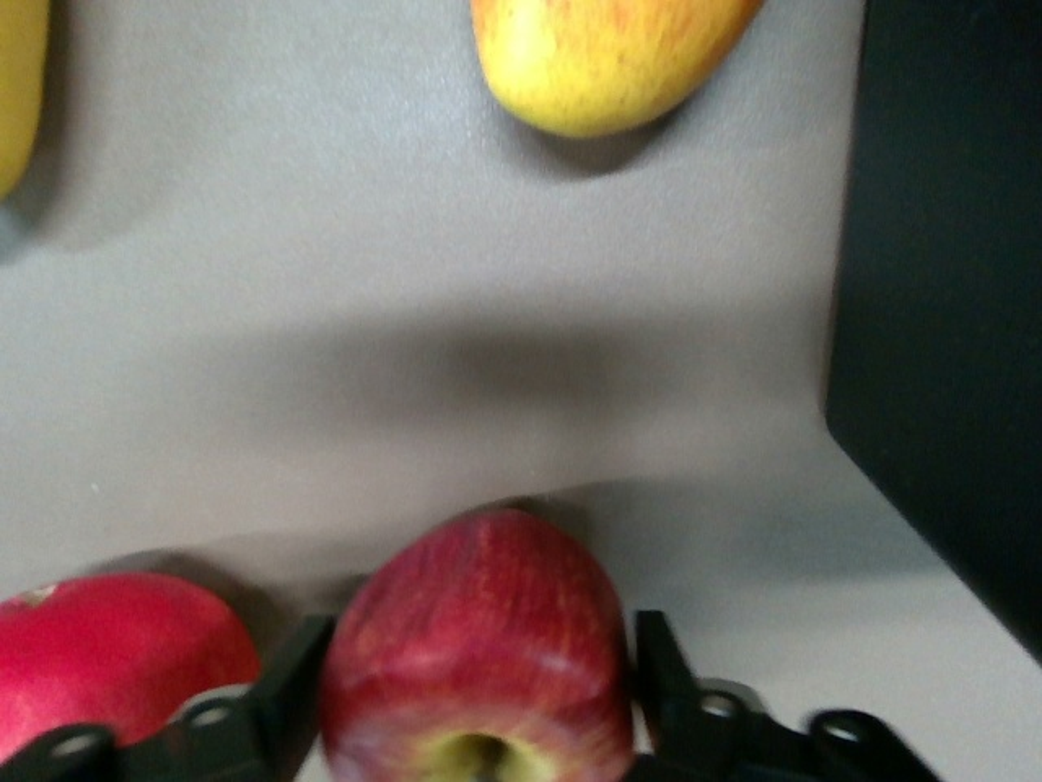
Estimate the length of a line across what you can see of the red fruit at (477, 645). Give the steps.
Actual span ≈ 5.6 cm
Edges: (331, 645), (624, 645)
Span in pixels = 624 − 331 = 293 px
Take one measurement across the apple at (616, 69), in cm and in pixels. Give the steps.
Actual span ≈ 4.0 cm
Edges: (482, 69), (713, 69)
Span in pixels = 713 − 482 = 231 px
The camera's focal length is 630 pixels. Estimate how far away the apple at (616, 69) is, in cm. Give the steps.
Distance from the camera = focal length × actual span ÷ span in pixels = 630 × 4.0 ÷ 231 = 10.9 cm
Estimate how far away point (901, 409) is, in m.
0.123
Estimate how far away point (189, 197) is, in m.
0.147
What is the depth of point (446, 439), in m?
0.164
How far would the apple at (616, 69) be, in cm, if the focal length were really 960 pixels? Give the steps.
Distance from the camera = focal length × actual span ÷ span in pixels = 960 × 4.0 ÷ 231 = 16.6 cm
